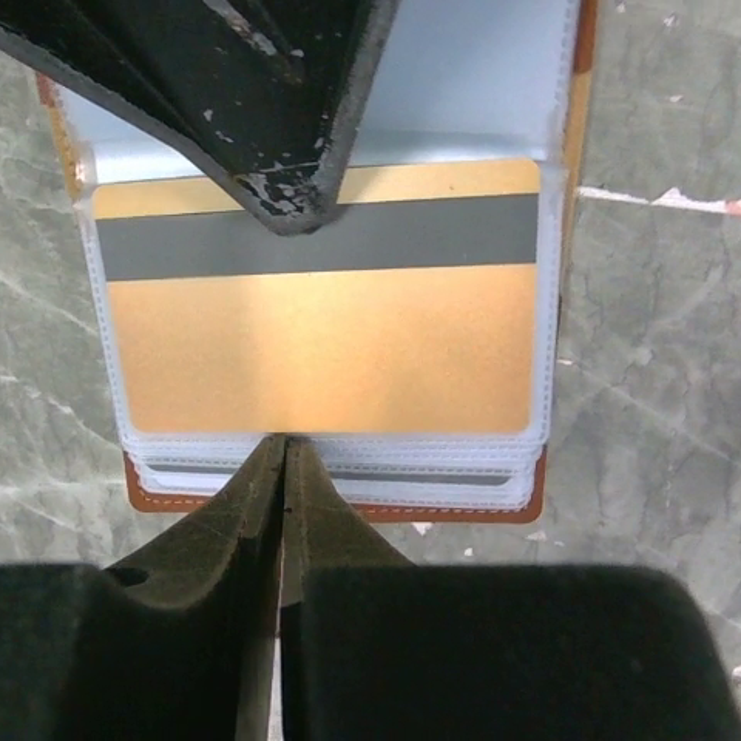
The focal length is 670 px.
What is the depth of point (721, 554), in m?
0.16
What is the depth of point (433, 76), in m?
0.12
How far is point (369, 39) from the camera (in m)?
0.09
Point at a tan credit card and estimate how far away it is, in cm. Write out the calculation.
Location: (351, 328)
Endpoints: (108, 297), (536, 297)
Span in the image = 536 − 108 = 428 px
Physical span ≈ 8.7 cm
Distance = focal length × physical span ÷ span in the image = 670 × 8.7 ÷ 428 = 13.6 cm
